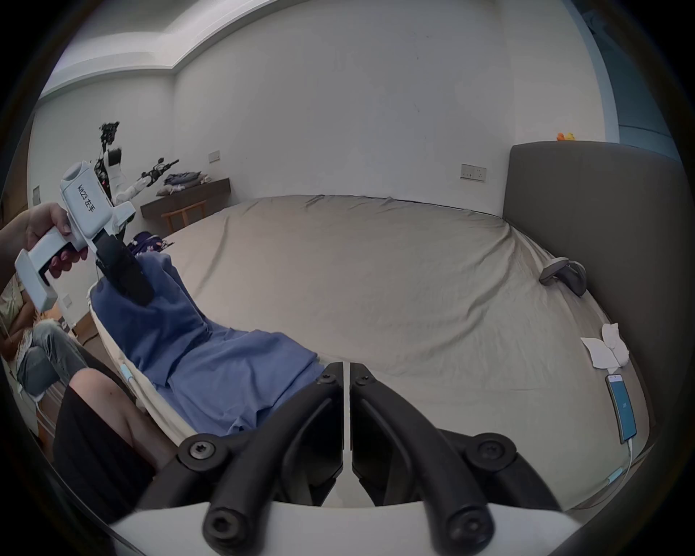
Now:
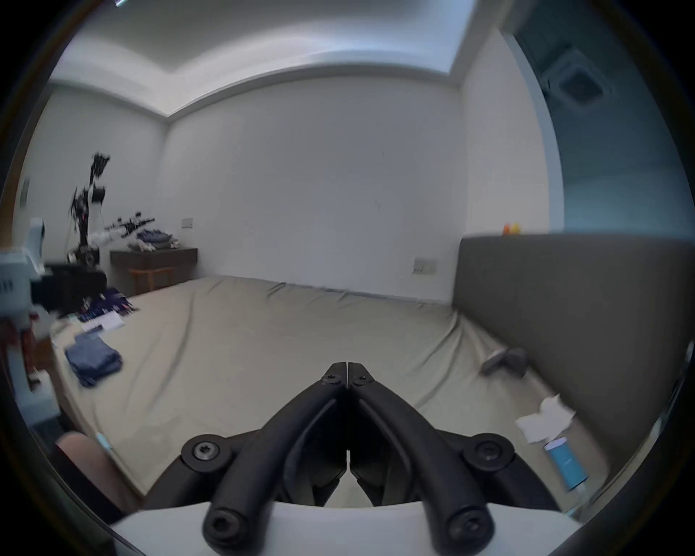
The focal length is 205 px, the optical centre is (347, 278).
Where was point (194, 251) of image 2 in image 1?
[226, 181]
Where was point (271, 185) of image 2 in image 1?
[296, 100]
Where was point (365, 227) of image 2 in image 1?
[405, 130]
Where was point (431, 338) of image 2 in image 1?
[484, 242]
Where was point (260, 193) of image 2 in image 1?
[286, 109]
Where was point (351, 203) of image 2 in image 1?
[387, 106]
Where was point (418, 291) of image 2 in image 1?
[466, 199]
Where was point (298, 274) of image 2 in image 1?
[336, 184]
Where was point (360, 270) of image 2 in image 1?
[403, 175]
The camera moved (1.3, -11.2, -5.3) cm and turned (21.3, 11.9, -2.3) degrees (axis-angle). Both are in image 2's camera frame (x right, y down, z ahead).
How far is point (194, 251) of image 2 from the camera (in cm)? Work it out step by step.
Match in image 1: (226, 181)
Lens distortion: too large to triangulate
Estimated depth ≈ 159.0 cm
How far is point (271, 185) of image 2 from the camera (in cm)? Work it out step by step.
Match in image 1: (296, 100)
Lens distortion: too large to triangulate
Estimated depth ≈ 144.8 cm
